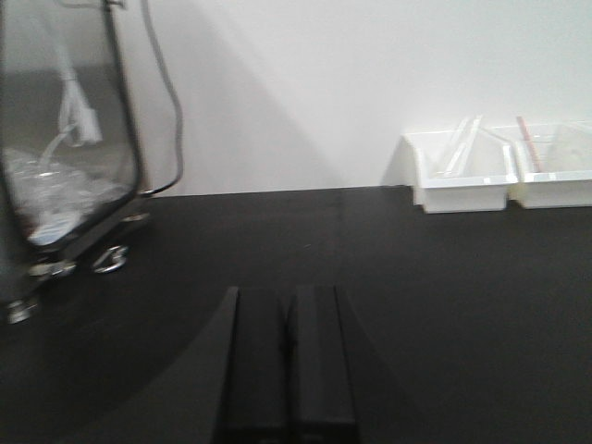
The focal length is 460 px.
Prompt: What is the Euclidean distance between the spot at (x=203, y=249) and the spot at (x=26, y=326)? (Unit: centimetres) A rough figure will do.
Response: The spot at (x=203, y=249) and the spot at (x=26, y=326) are 27 centimetres apart.

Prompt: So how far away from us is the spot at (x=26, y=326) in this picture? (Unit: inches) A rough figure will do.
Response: The spot at (x=26, y=326) sits 22 inches from the camera.

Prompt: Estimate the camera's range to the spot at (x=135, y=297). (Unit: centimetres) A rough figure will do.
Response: The depth of the spot at (x=135, y=297) is 60 centimetres.

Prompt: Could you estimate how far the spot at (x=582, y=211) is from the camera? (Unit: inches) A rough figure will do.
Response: The range from the camera to the spot at (x=582, y=211) is 29 inches.

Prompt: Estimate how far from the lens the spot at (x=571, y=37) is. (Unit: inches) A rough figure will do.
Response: From the viewpoint of this photo, the spot at (x=571, y=37) is 34 inches away.

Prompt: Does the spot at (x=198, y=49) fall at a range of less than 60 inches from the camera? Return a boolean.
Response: True

